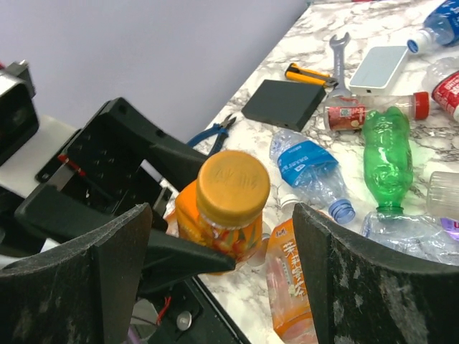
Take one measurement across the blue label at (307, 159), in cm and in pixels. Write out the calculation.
Real span ≈ 8.3 cm
Opposite edges: (281, 173), (325, 150)
Apparent span = √((325 - 281)² + (173 - 150)²) = 50 px
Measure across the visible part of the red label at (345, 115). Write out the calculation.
Real span ≈ 4.0 cm
Opposite edges: (345, 106), (347, 130)
Apparent span = √((347 - 345)² + (130 - 106)²) = 24 px
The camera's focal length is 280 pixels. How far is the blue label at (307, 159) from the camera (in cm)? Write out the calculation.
Distance from the camera = focal length × real span / apparent span = 280 × 8.3 / 50 = 46.5 cm
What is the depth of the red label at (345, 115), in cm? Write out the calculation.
Distance from the camera = focal length × real span / apparent span = 280 × 4.0 / 24 = 46.7 cm
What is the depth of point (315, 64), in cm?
62.8
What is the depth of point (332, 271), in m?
0.092
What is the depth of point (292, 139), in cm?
48.8
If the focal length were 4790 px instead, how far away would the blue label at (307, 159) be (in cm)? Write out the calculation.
Distance from the camera = focal length × real span / apparent span = 4790 × 8.3 / 50 = 795.1 cm
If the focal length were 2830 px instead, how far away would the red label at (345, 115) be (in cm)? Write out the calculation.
Distance from the camera = focal length × real span / apparent span = 2830 × 4.0 / 24 = 471.7 cm
